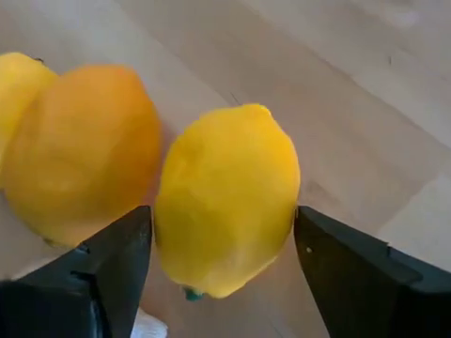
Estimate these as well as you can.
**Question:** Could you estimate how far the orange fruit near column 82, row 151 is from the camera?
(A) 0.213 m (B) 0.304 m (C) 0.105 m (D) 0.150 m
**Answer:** C

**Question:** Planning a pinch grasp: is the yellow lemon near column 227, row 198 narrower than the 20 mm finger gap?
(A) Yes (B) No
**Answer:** B

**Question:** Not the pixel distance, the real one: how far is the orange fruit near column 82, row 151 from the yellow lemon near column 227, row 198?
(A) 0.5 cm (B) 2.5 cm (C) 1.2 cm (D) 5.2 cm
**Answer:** D

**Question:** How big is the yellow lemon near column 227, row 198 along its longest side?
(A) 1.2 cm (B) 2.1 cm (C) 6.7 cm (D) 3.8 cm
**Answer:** C

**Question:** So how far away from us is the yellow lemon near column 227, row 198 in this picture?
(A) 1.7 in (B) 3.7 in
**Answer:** B

